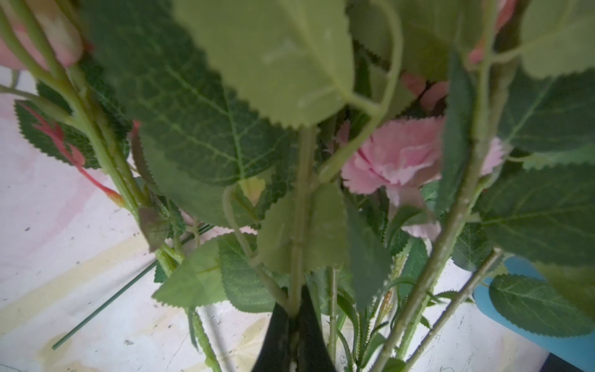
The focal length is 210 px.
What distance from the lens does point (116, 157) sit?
88mm

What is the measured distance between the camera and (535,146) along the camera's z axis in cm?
7.3

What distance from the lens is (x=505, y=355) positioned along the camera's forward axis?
0.357m

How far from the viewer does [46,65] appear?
67 mm

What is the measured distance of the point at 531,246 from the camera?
7.2 centimetres

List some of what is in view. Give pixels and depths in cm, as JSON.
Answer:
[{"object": "pale pink bloom", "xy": [392, 160], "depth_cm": 7.0}]

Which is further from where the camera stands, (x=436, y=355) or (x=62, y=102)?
(x=436, y=355)

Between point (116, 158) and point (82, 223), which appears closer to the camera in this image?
point (116, 158)

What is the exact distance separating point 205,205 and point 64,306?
0.339ft

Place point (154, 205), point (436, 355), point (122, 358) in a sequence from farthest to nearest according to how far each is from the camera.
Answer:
point (436, 355), point (122, 358), point (154, 205)

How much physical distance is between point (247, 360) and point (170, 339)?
6.2 cm

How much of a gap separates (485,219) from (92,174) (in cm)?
18.4

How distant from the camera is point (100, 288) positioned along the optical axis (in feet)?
0.394

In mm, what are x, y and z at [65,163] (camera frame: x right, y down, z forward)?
(-116, -8, 106)

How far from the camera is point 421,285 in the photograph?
0.277 feet

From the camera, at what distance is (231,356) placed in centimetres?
15.9

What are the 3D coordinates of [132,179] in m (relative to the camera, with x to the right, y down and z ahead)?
(-0.073, 0.000, 0.094)

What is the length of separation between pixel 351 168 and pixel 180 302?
93mm
